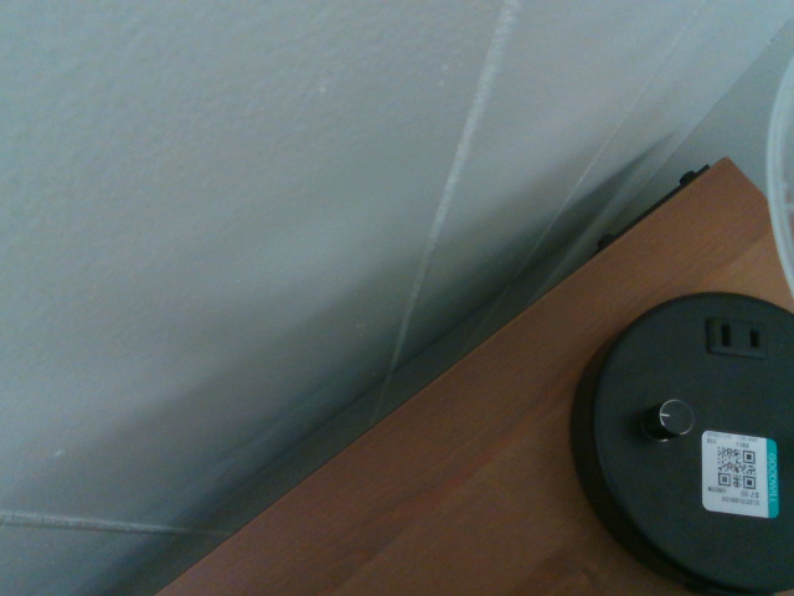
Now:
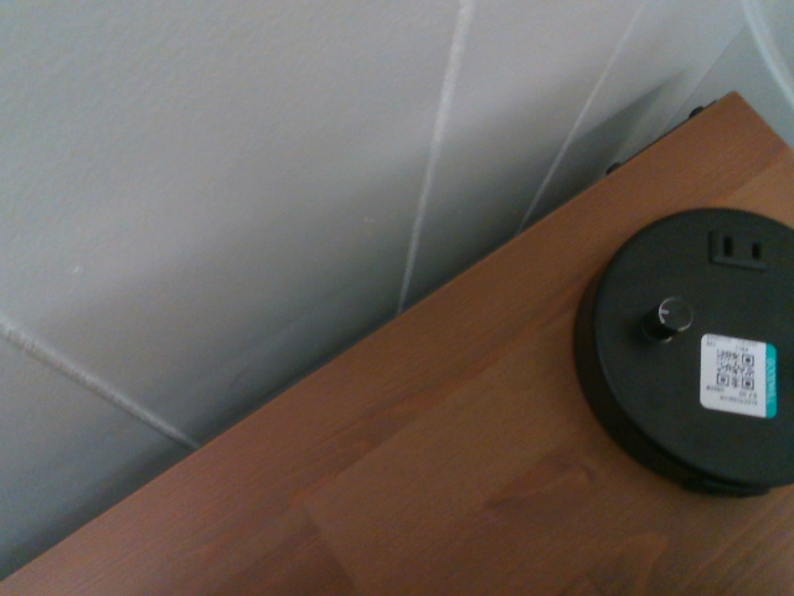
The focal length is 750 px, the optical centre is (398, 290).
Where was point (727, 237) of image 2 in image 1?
[725, 325]
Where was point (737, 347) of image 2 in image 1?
[738, 443]
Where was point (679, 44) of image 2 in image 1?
[669, 112]
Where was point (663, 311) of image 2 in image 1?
[663, 414]
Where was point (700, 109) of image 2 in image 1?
[692, 175]
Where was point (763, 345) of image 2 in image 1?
[764, 440]
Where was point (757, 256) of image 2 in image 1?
[755, 344]
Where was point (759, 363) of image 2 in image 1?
[760, 459]
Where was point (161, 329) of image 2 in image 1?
[145, 461]
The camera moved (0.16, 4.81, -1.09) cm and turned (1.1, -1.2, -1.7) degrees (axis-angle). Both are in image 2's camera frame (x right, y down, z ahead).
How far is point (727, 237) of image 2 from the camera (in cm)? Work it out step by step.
In image 1: (725, 325)
Lens distortion: small
Without the rotation = (725, 325) rotated by (-1.1, 1.2, 1.7) degrees = (743, 350)
Parallax in y = 350 − 237 = 113 px
Pixels from centre = 350 − 290 = 60 px
Depth = (focal length × move down − pixels from centre × move ahead) ÷ parallax = (750 × 4.81 − 60 × (-1.09)) ÷ 113 = (3607.5 − (-65.4)) ÷ 113 = 3672.9 ÷ 113 = 32.5 cm
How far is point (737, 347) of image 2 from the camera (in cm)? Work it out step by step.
In image 1: (738, 443)
Lens distortion: small
Without the rotation = (738, 443) rotated by (-1.1, 1.2, 1.7) degrees = (754, 470)
Parallax in y = 470 − 347 = 123 px
Pixels from centre = 470 − 290 = 180 px
Depth = (focal length × move down − pixels from centre × move ahead) ÷ parallax = (750 × 4.81 − 180 × (-1.09)) ÷ 123 = (3607.5 − (-196.2)) ÷ 123 = 3803.7 ÷ 123 = 30.9 cm
